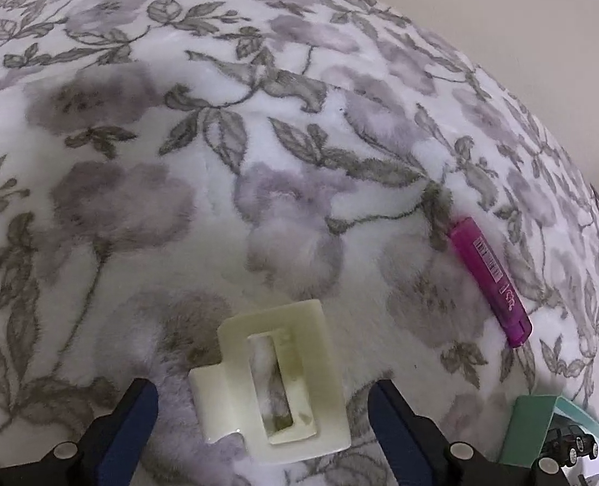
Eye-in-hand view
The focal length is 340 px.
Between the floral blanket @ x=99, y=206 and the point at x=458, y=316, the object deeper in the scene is the point at x=458, y=316.
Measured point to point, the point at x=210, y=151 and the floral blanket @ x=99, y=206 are 6 cm apart.
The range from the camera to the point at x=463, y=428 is 14 cm.
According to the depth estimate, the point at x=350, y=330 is 14 cm from the camera.
